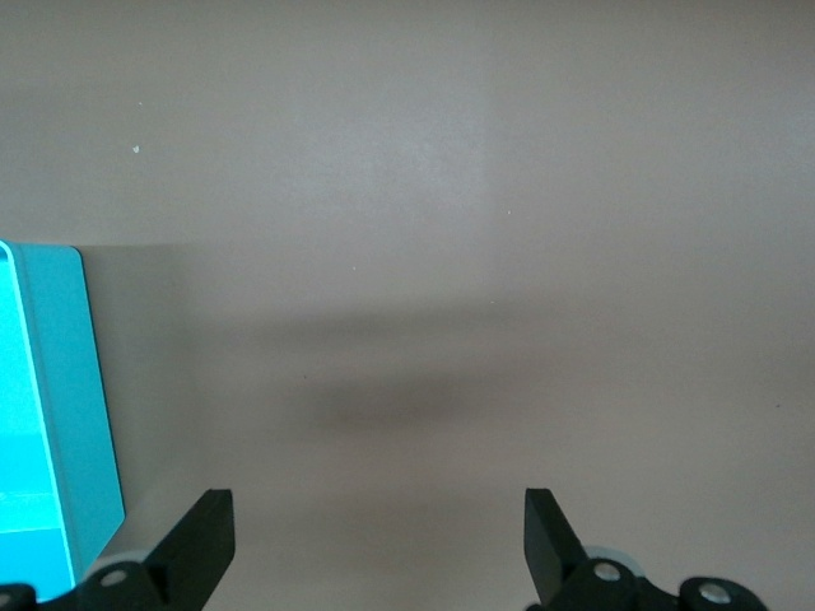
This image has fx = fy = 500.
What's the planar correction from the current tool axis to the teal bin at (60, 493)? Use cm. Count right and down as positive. (-29.3, 11.7)
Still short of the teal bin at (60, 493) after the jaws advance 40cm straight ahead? no
